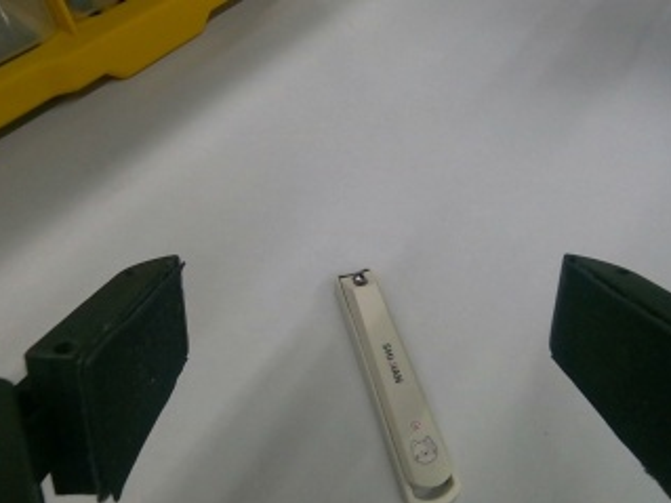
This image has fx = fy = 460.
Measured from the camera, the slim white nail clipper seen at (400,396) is 126 mm away.
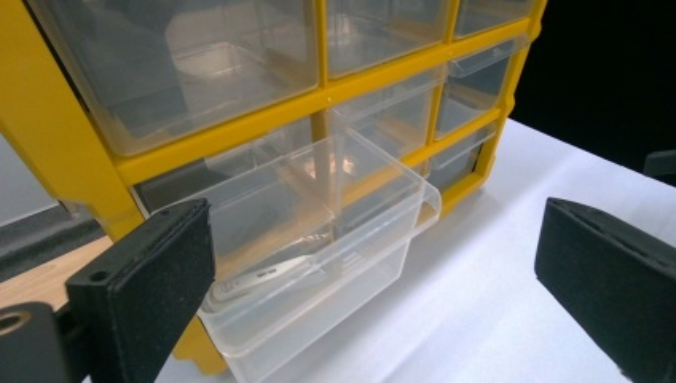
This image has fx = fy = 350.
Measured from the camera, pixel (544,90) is 921 mm away.
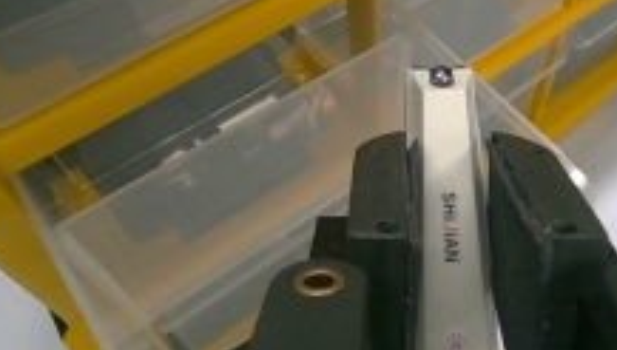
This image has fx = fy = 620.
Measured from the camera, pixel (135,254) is 187 mm away.
